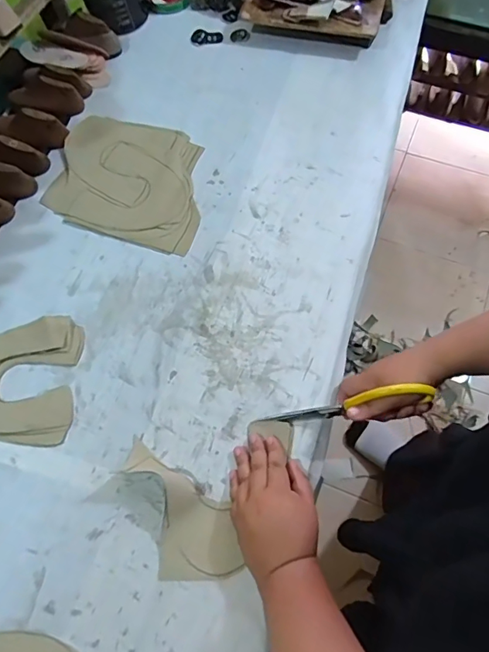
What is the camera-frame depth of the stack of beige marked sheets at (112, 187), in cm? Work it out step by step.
Opposite edges: (48, 187), (197, 231)
Physical size across the line of sight ~ 25.1 cm
Size in pixels = sqrt((197 - 48)**2 + (231 - 187)**2) = 155 px
Focal length ~ 460 px
Distance from the camera = focal length * physical size / size in pixels = 460 * 25.1 / 155 = 74.5 cm
